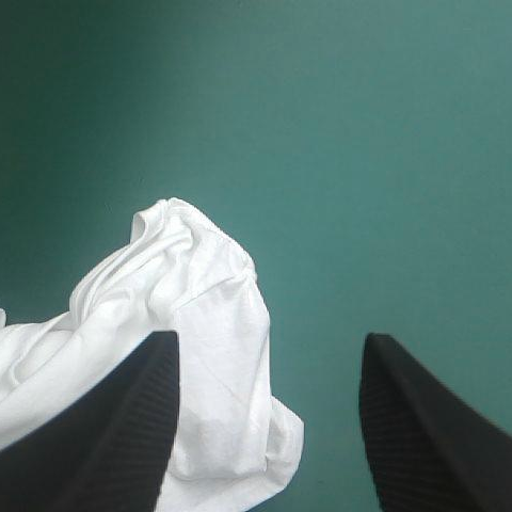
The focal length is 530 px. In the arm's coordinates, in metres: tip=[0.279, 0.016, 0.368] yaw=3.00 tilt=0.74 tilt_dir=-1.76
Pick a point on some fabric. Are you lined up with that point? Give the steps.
Fabric: pixel (0, 378)
Spot straight below the gripper: (246, 416)
Error right in the picture ≈ -0.177 m
Error up in the picture ≈ 0.022 m
Picture right, in the arm's axes = (cos(yaw), sin(yaw)) = (cos(3.00), sin(3.00)) = (-0.990, 0.141)
Picture up, in the arm's axes = (-sin(yaw), cos(yaw)) = (-0.141, -0.990)
Move = error right × picture right + error up × picture up = -0.177 × (-0.990, 0.141) + 0.022 × (-0.141, -0.990) = (0.172, -0.047) m
New position = tip + move = (0.279, 0.016) + (0.172, -0.047) = (0.451, -0.031) m
Length of the move = √(0.172² + (-0.047)²) = 0.178 m
Lined up (within 0.02 m)? 0.178 ≥ 0.02, so no
